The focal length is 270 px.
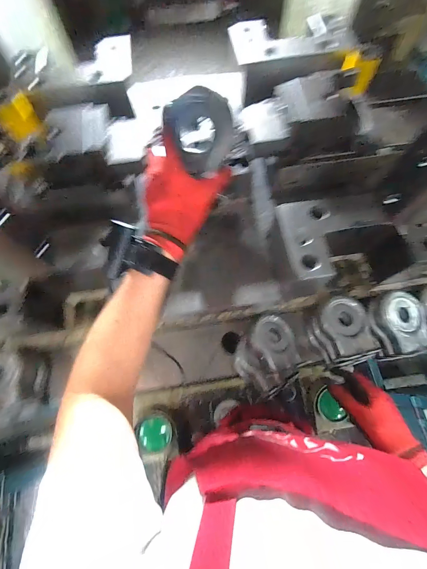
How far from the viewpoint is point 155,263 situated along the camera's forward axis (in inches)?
11.97

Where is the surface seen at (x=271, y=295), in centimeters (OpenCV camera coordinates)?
(11.0, 2.2, 51.1)

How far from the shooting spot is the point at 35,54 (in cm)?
55.5

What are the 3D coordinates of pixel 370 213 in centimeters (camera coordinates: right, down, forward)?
(26.1, -11.8, 44.2)

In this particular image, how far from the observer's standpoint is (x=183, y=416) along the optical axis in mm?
551

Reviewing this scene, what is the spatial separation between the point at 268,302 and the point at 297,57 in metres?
0.50

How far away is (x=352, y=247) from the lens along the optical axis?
1.693 ft

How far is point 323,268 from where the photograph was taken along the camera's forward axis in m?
0.39

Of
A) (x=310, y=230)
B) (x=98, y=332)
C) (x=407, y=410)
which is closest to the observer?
(x=98, y=332)

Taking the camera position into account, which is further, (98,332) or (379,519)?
(98,332)

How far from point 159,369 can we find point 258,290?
0.872 ft

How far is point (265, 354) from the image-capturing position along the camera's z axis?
521 mm

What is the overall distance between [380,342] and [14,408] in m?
0.70

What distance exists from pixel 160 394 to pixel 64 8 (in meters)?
1.54

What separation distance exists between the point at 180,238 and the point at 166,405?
1.294 ft

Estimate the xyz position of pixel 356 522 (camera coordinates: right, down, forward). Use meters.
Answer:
(0.100, 0.168, 0.188)

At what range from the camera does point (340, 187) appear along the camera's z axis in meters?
0.48

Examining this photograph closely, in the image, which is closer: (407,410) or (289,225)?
(289,225)

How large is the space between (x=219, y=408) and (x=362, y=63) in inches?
29.14

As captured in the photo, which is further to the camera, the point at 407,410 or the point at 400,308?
the point at 407,410

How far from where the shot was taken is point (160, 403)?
552 mm

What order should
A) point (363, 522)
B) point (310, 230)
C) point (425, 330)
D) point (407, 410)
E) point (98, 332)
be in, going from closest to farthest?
point (363, 522) < point (98, 332) < point (310, 230) < point (425, 330) < point (407, 410)

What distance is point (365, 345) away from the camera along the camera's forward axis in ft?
1.70
